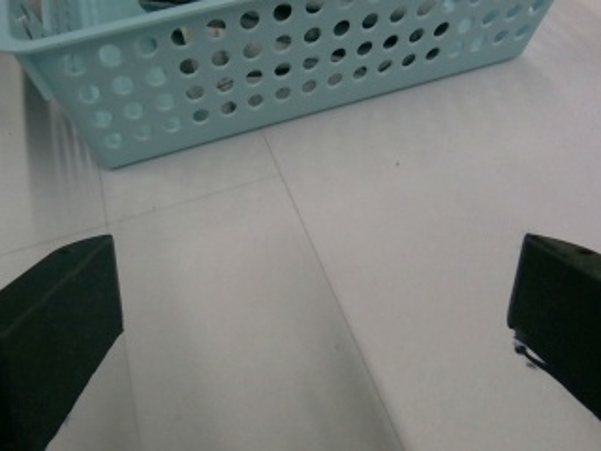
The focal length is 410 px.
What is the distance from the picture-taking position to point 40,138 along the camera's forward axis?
0.740 feet

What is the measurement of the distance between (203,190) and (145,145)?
0.125 feet

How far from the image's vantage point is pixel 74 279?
6.9 centimetres

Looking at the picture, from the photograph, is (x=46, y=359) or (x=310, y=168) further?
(x=310, y=168)

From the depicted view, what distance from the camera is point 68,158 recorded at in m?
0.218

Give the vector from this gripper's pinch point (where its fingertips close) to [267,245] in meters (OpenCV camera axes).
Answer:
(-0.017, 0.001, 0.079)

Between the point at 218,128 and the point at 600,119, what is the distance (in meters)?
0.214

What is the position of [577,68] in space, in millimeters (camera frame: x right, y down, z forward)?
(172, -98, 264)

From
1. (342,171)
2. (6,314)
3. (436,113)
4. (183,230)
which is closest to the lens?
(6,314)

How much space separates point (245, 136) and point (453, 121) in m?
0.118

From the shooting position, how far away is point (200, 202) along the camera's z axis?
0.204 m

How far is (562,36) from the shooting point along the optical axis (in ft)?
0.919

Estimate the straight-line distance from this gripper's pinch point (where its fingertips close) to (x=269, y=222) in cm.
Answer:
8.7

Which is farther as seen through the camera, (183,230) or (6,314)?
(183,230)

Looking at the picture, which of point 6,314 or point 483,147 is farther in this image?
point 483,147

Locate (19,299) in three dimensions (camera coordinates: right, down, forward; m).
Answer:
(-0.045, 0.012, 0.062)

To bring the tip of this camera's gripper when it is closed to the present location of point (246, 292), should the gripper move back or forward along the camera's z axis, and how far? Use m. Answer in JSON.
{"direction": "forward", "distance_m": 0.066}

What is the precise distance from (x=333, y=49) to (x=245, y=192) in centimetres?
8.3

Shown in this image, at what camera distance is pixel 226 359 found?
16.3 centimetres

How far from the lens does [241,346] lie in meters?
0.166

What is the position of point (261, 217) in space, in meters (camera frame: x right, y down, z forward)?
(-0.019, -0.004, 0.200)

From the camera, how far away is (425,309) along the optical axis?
17.7cm

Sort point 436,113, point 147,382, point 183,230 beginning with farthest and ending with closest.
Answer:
1. point 436,113
2. point 183,230
3. point 147,382

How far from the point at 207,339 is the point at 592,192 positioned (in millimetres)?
200

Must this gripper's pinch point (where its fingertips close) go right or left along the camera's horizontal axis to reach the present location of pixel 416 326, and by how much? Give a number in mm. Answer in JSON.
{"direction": "right", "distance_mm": 46}

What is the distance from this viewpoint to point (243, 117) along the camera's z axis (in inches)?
8.49

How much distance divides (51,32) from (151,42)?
8.1 cm
